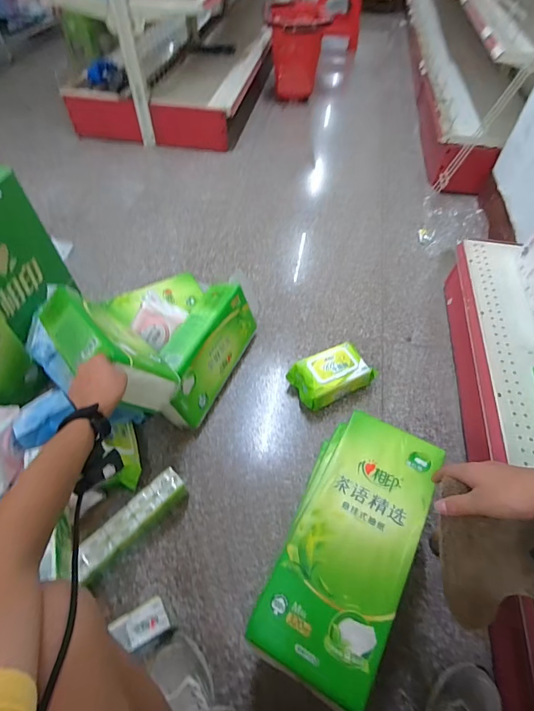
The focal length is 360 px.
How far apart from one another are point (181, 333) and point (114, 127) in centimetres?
138.6

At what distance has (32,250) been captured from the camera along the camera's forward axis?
0.942 meters

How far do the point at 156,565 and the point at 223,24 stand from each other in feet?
8.334

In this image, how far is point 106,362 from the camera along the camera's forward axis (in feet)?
1.873

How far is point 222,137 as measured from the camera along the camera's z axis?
1617mm

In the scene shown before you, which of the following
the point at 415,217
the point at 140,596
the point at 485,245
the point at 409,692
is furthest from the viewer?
the point at 415,217

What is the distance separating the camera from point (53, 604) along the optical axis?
0.941 feet

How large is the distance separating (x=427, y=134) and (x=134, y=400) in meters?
1.822

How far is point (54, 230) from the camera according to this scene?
4.409 ft

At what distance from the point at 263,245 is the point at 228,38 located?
151.2cm

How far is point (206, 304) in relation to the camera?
928 millimetres

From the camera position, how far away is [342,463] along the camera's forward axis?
22.14 inches

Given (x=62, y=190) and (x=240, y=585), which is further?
(x=62, y=190)

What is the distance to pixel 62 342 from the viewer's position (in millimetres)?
716

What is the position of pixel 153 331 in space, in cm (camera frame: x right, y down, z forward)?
(-27.7, -5.8, 88.7)

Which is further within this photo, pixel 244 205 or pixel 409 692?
pixel 244 205

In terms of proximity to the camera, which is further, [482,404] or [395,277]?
[395,277]

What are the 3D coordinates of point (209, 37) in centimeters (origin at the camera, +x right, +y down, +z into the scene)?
(-31.1, -173.0, 197.7)

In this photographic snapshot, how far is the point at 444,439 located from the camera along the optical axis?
0.884m

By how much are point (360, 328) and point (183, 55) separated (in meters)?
1.874

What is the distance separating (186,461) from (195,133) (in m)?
1.483

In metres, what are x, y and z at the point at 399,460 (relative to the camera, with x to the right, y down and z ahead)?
(0.206, 0.163, 0.567)

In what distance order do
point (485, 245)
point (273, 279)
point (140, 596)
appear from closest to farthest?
point (140, 596)
point (485, 245)
point (273, 279)
